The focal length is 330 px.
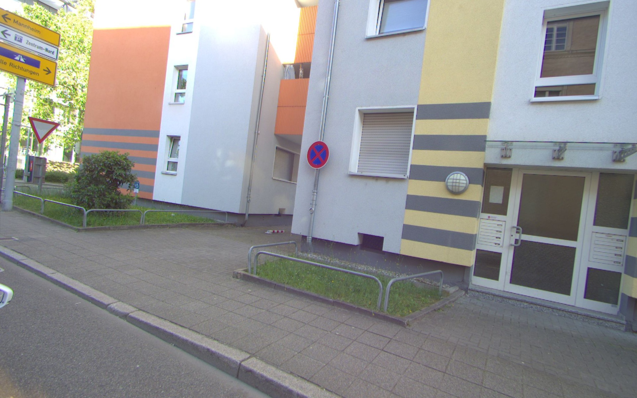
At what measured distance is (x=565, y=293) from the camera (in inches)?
211

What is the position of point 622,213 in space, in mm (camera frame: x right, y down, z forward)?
(4688, 77, 5070)

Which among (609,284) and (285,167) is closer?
(609,284)

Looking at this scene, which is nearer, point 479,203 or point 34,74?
point 479,203

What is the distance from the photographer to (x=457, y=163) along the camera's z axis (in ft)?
19.3

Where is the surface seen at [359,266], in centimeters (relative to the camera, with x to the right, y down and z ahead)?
(81, 116, 671)

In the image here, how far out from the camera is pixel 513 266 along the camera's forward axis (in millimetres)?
5736

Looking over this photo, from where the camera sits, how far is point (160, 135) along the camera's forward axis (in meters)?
13.7

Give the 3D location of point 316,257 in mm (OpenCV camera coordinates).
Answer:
(-78, 1047, 7168)

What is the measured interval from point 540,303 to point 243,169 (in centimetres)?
952

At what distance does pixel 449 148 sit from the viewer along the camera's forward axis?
5.95 m

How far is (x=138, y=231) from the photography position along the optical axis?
8793mm

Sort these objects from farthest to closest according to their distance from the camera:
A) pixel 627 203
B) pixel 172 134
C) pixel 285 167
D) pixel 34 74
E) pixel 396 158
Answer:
pixel 285 167 → pixel 172 134 → pixel 34 74 → pixel 396 158 → pixel 627 203

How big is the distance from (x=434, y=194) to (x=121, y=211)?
8.75m

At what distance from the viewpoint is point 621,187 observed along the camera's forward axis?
5118 mm

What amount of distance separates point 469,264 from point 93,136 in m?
17.3

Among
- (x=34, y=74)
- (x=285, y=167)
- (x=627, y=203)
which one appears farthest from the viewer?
(x=285, y=167)

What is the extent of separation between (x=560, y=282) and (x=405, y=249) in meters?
2.50

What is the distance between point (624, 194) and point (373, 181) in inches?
156

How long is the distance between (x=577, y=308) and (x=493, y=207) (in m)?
1.97

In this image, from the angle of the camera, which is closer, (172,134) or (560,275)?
(560,275)

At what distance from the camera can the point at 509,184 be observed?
5.83 meters

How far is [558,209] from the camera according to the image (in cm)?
723
